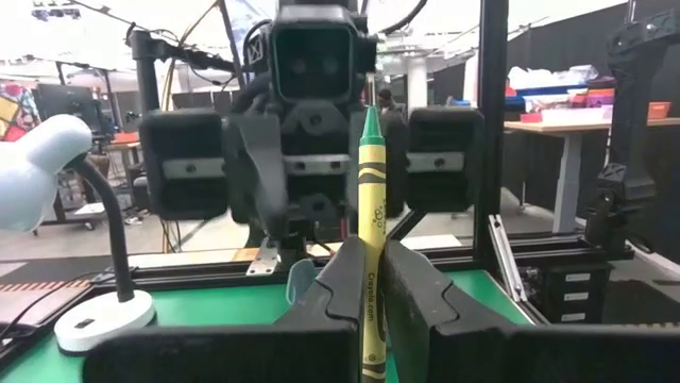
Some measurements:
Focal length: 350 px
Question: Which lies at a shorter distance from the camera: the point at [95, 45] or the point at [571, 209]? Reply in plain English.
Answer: The nearer one is the point at [571, 209].

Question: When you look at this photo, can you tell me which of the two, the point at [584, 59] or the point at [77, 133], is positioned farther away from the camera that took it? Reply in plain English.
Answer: The point at [584, 59], I'd say.

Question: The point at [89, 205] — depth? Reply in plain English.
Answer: It's roughly 3.94 metres from the lens.

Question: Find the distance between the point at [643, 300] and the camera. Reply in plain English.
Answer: Around 2.05 metres.

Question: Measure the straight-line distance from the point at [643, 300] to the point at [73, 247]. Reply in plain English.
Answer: That's roughly 4.56 metres.

